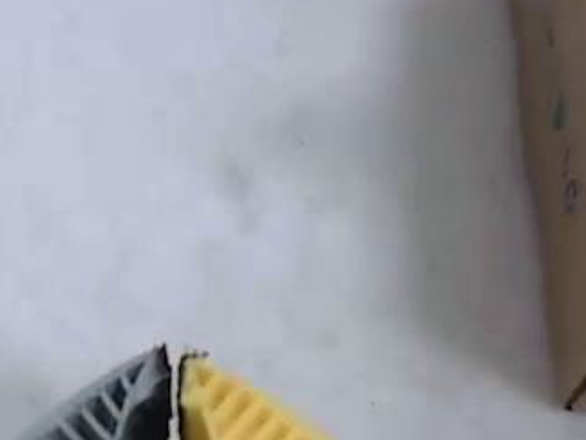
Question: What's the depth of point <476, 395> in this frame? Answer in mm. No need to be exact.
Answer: about 184mm

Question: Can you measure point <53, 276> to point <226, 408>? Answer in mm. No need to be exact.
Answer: about 98mm

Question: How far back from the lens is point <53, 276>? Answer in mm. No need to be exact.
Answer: about 205mm

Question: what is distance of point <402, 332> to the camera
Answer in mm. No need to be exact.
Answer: about 194mm

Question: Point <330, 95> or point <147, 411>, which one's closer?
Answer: point <147, 411>

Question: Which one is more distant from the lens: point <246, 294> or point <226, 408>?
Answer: point <246, 294>

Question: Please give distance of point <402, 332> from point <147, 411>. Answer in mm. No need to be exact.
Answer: about 87mm

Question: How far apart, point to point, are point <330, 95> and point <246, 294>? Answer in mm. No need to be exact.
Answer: about 69mm

